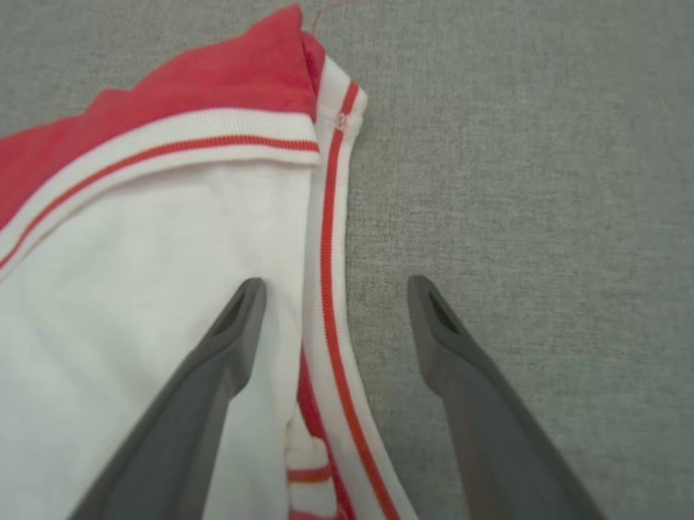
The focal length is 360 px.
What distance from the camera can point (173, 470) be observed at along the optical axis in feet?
0.187

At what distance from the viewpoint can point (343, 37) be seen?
14.3cm

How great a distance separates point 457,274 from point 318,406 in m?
0.061

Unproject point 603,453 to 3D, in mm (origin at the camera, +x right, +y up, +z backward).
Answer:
(75, -57, -108)

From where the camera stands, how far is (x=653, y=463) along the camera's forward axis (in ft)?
0.351

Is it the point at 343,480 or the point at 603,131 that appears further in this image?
the point at 603,131

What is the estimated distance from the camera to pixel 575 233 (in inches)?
4.80

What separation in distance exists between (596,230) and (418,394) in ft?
0.262

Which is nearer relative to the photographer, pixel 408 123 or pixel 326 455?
pixel 326 455

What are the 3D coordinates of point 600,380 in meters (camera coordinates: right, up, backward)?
(0.077, -0.037, -0.112)

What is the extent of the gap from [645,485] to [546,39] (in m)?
0.157

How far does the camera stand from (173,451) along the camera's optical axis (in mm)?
58

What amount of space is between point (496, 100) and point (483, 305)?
0.077 meters

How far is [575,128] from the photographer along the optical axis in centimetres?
13.1

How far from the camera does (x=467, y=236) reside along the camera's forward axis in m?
0.122

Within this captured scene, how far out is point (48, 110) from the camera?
135 millimetres

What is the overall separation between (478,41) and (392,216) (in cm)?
8.2

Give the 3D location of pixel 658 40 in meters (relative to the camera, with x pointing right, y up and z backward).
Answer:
(0.123, 0.087, -0.142)

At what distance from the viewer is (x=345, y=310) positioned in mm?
115

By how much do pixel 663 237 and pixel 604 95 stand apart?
56mm

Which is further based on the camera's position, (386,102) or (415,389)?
(386,102)
